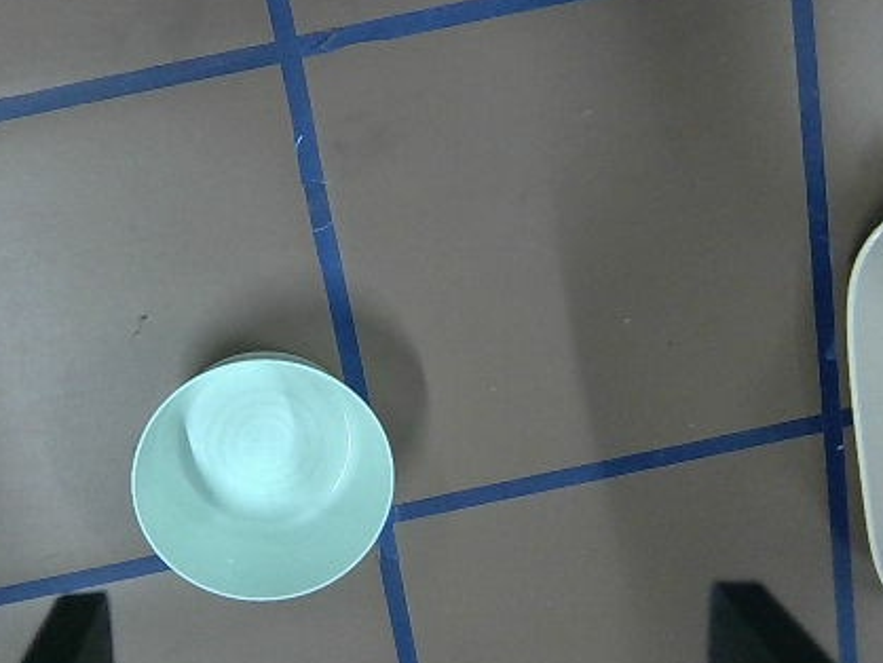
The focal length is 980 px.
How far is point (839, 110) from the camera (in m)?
0.46
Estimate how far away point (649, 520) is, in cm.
50.9
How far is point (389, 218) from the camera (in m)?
0.46
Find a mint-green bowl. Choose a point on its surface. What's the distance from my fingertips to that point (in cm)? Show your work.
Where the fingertips would meet: at (404, 609), depth: about 16.0 cm
Mint-green bowl: at (265, 461), depth: about 48.5 cm
Forward = object depth - fingertip depth = 48.5 - 16.0 = 32.5 cm
Right of the fingertips: about -4.5 cm
Down from the fingertips: about 4.4 cm
Total distance = sqrt(forward^2 + right^2 + down^2) = sqrt(32.5^2 + (-4.5)^2 + 4.4^2) = 33.1 cm
